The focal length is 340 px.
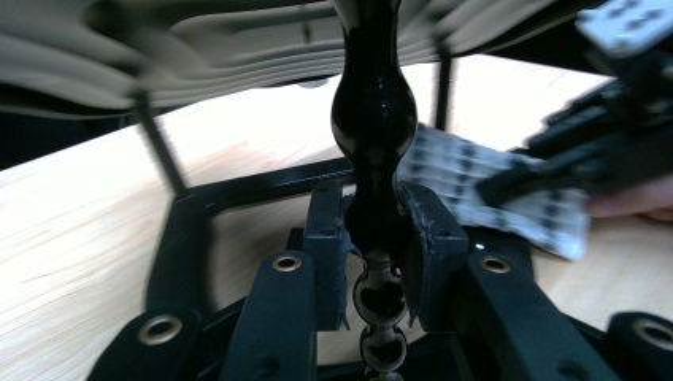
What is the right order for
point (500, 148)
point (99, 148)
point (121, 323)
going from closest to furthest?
point (121, 323) → point (500, 148) → point (99, 148)

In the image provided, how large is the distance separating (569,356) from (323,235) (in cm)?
4.8

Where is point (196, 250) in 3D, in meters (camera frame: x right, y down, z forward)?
(-0.107, 0.046, 0.264)

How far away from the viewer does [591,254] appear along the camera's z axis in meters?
0.234

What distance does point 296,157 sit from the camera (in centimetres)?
36.7

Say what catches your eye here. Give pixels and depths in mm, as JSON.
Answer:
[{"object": "black turned post", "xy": [373, 119], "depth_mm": 72}]

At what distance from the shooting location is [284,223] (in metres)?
0.288

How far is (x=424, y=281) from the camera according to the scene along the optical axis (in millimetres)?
77

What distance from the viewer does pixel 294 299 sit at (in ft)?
0.204

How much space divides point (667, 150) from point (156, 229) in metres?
0.357

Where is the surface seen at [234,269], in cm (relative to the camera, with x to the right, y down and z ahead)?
(-7.4, 5.8, 25.3)

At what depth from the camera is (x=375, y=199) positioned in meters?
0.083

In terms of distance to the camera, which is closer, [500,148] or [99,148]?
[500,148]

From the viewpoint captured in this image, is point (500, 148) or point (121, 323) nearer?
point (121, 323)

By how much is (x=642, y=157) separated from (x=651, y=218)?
9.5cm

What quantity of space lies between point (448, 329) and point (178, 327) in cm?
5.8

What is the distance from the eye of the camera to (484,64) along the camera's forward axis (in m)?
0.534

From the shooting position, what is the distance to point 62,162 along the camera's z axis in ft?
1.344
